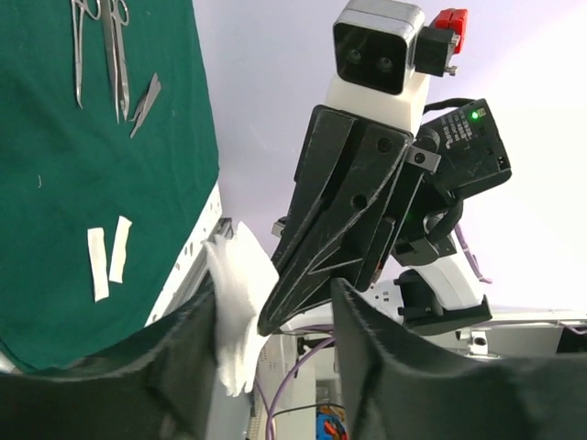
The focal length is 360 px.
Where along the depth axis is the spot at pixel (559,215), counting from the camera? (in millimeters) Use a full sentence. The distance from the camera to the spot at pixel (559,215) comes out to 779 mm.
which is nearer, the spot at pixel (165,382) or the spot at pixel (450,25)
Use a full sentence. Of the spot at pixel (165,382) and the spot at pixel (450,25), the one in front from the camera's view is the spot at pixel (165,382).
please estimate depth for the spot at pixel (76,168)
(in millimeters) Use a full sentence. The spot at pixel (76,168) sits 318 mm from the camera.
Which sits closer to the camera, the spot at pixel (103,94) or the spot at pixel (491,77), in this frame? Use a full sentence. Looking at the spot at pixel (103,94) and the spot at pixel (491,77), what sits nearer the lens is the spot at pixel (103,94).
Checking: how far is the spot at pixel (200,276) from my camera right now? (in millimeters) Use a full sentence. Looking through the camera, the spot at pixel (200,276) is about 656 mm away.
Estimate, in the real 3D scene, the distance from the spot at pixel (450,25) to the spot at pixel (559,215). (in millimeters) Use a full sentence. Taking depth into account, the spot at pixel (450,25) and the spot at pixel (559,215) are 778 mm apart.
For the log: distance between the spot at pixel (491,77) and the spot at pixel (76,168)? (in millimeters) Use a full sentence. Going straight from the spot at pixel (491,77) to the spot at pixel (76,168) covers 706 mm.
